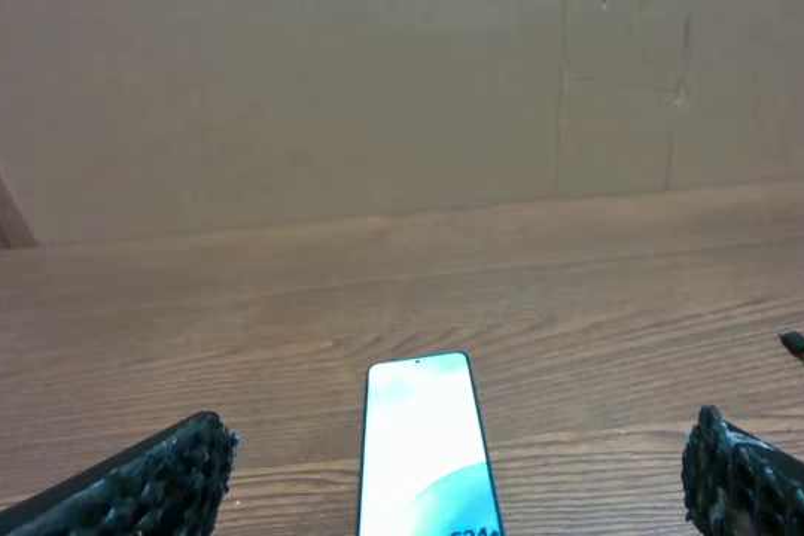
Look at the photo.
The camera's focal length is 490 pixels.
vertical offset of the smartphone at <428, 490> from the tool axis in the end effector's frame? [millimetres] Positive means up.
-155
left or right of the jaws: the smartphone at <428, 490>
left
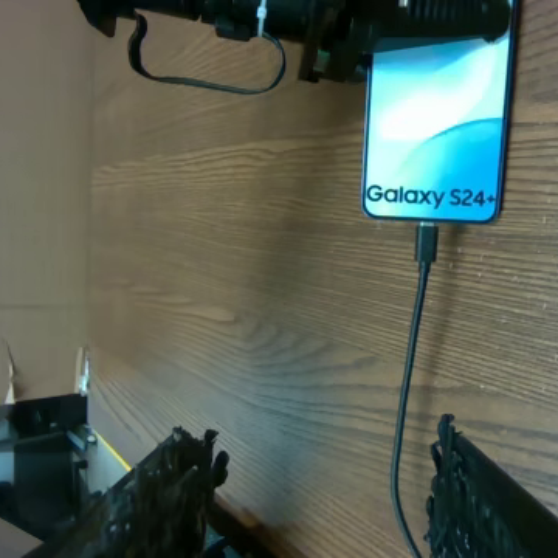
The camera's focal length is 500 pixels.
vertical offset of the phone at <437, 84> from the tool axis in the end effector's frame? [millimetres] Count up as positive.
+52
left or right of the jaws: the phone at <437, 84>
right
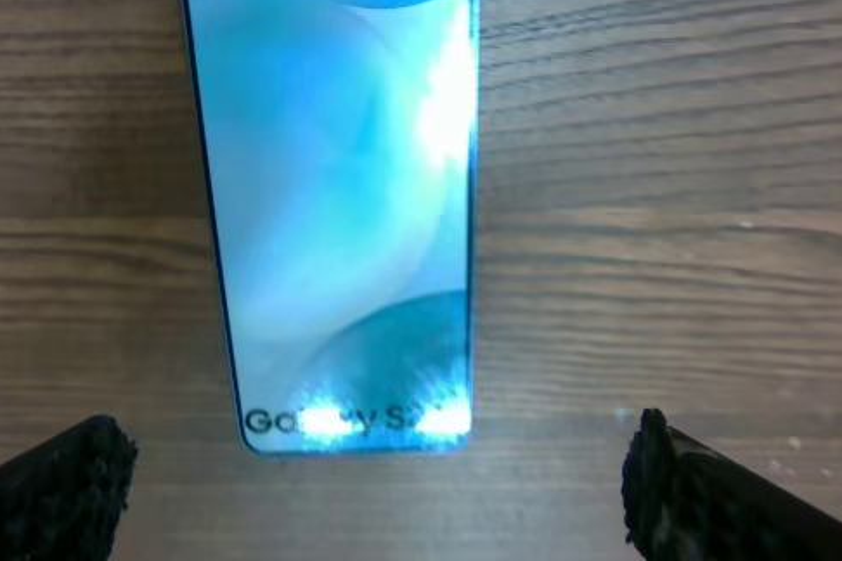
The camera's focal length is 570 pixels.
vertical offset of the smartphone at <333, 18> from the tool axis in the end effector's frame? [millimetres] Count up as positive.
+62
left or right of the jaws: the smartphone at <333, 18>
left
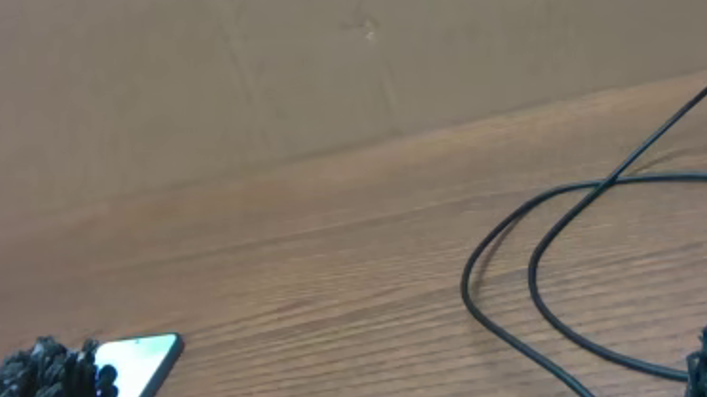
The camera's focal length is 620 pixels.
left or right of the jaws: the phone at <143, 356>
left
